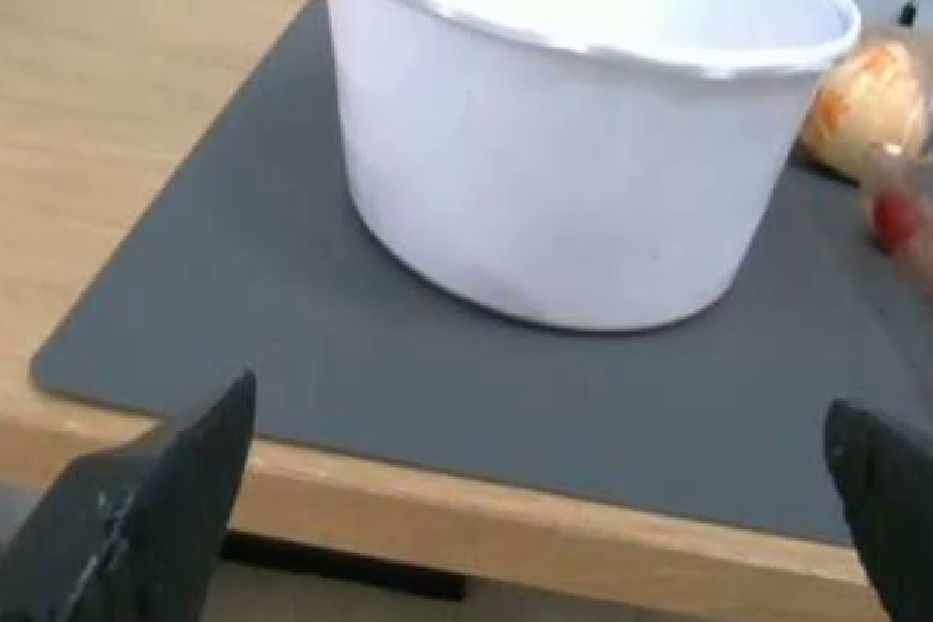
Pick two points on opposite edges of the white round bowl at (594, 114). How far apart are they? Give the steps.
Actual size ≈ 16.8 cm
Edge pixels: (335, 52), (784, 160)
Size in pixels = √((784 − 335)² + (160 − 52)²) = 462 px
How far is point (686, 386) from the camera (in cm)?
27.3
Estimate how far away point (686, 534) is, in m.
0.23
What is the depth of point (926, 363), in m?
0.30
